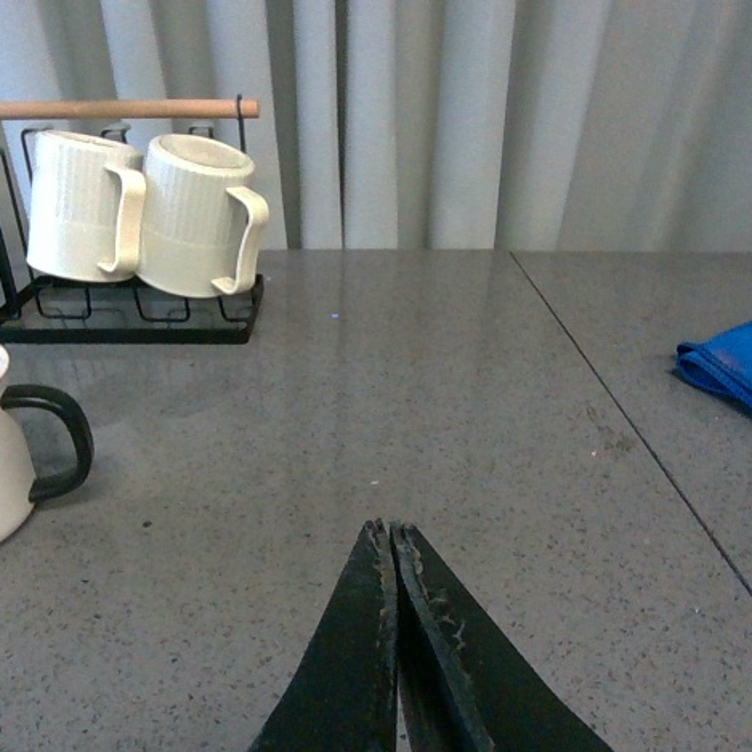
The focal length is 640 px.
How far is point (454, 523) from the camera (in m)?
0.334
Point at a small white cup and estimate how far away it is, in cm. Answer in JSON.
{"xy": [90, 183], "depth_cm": 44.8}
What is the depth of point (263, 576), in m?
0.303
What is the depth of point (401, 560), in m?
0.087
